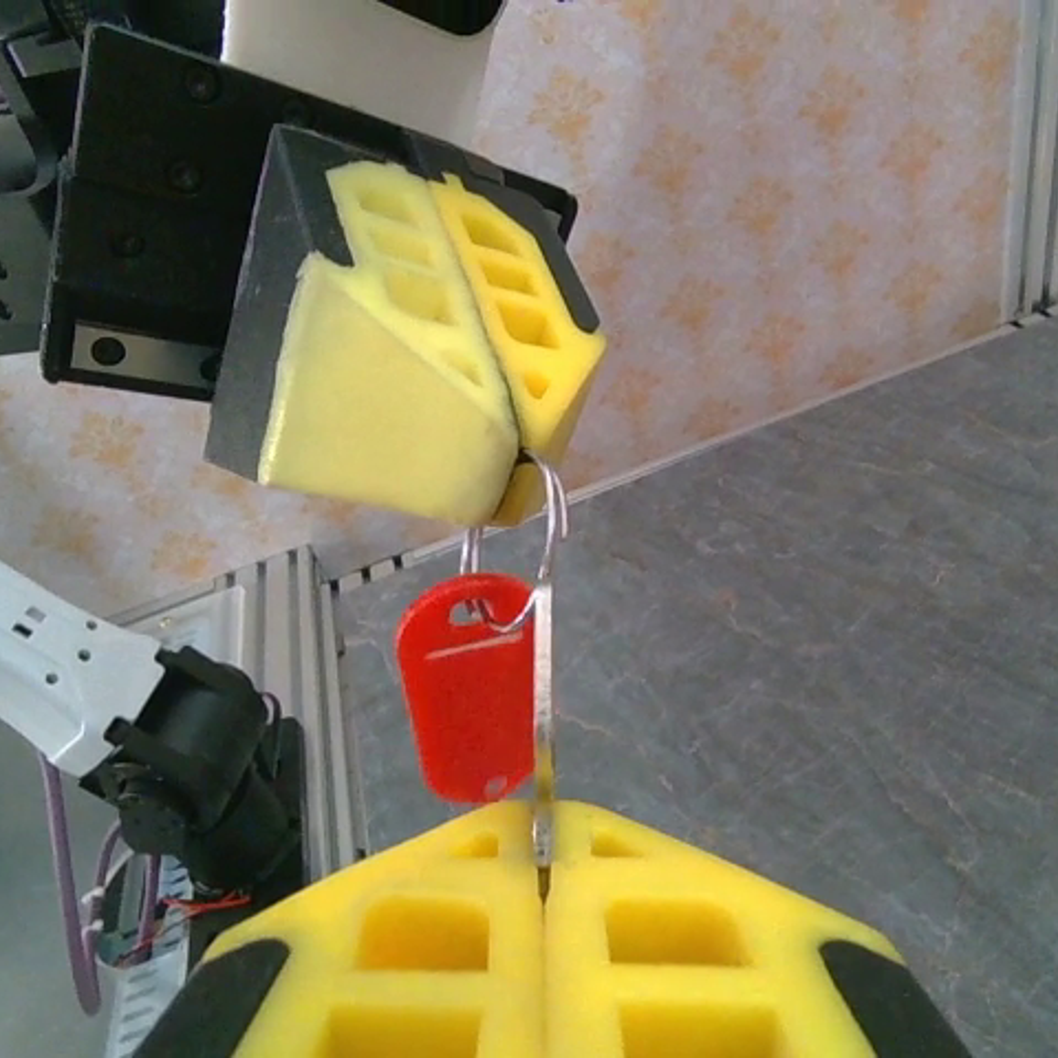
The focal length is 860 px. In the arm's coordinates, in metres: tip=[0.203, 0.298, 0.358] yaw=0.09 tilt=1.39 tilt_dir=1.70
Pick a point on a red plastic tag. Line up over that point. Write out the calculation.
Red plastic tag: at (474, 688)
Where the gripper would land: below the image
Error right in the image ≈ -0.009 m
Error up in the image ≈ 0.020 m
Image right, in the arm's axes = (cos(yaw), sin(yaw)) = (cos(0.09), sin(0.09)) = (0.996, 0.090)
Image up, in the arm's axes = (-sin(yaw), cos(yaw)) = (-0.090, 0.996)
Move = error right × image right + error up × image up = -0.009 × (0.996, 0.090) + 0.020 × (-0.090, 0.996) = (-0.011, 0.019) m
Goal = tip + move = (0.203, 0.298) + (-0.011, 0.019) = (0.192, 0.317) m
Distance to move = √((-0.011)² + 0.019²) = 0.022 m
Lined up already (within 0.02 m)? 0.022 ≥ 0.02, so no
